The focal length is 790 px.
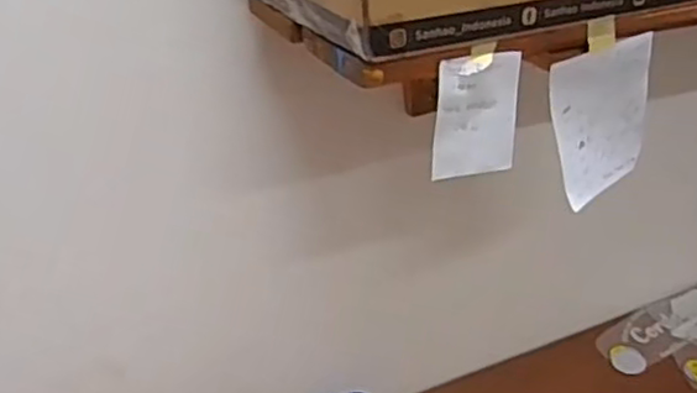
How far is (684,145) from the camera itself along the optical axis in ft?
4.297

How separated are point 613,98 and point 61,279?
66.6 cm

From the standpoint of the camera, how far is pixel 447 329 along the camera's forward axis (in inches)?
47.86

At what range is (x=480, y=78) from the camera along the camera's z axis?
643 millimetres

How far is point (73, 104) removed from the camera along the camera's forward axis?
0.941m

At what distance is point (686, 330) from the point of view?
1.308 metres

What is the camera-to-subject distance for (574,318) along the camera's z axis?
51.95 inches

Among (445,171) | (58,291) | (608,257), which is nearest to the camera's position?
(445,171)

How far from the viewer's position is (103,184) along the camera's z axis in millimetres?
979

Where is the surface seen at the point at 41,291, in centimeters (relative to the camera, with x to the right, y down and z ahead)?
(-35.4, 10.9, 97.6)

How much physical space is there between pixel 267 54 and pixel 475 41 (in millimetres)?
381

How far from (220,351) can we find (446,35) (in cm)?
62.9

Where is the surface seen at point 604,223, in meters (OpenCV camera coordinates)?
(0.434, 0.045, 1.302)

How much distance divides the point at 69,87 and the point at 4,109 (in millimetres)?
71

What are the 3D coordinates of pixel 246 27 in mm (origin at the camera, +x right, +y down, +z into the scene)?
(-116, -196, 931)

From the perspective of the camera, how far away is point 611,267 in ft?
4.366

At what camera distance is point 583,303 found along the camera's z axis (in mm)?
1324

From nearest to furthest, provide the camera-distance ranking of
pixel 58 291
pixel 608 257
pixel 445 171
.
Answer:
pixel 445 171 → pixel 58 291 → pixel 608 257

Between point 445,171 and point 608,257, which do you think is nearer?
point 445,171

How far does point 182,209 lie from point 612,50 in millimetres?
567

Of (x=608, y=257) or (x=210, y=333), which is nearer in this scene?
(x=210, y=333)
